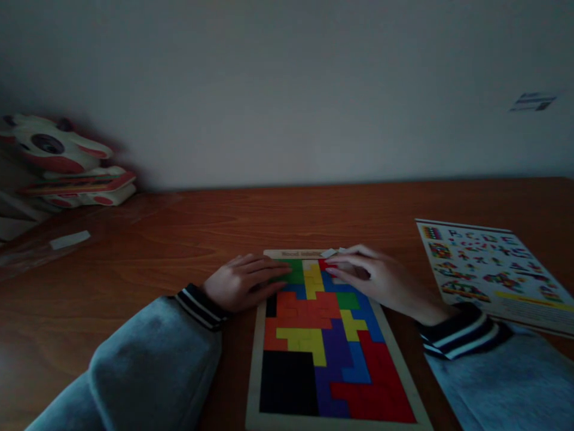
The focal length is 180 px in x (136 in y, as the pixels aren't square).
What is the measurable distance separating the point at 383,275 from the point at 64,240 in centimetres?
69.7

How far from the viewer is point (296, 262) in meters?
0.349

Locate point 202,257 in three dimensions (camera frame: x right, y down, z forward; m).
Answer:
(-0.169, 0.110, 0.357)

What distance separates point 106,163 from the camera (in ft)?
1.677

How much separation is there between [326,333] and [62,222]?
771mm

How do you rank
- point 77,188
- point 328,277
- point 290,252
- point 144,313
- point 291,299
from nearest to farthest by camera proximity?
point 144,313 → point 291,299 → point 328,277 → point 290,252 → point 77,188

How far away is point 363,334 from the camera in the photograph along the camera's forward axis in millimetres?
252

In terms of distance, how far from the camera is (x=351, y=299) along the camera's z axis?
0.951ft

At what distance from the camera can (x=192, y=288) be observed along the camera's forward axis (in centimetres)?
26.4

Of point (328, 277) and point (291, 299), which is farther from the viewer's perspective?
point (328, 277)

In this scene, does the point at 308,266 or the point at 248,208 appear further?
the point at 248,208

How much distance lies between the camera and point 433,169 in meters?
0.628

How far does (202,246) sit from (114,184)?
37.9cm

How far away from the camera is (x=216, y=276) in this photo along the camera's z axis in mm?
261

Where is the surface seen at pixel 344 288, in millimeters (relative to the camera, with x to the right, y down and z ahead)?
(90, 152, 305)

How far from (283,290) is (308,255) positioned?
9.6 centimetres

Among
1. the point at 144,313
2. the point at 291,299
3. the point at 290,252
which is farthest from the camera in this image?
the point at 290,252

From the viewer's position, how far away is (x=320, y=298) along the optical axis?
29.0 cm

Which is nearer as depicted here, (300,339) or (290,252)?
(300,339)

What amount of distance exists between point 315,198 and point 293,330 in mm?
404

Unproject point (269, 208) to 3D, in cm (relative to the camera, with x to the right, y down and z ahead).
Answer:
(-4.8, -2.4, 48.9)

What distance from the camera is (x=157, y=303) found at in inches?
8.94

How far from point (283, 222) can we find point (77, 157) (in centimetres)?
59.0
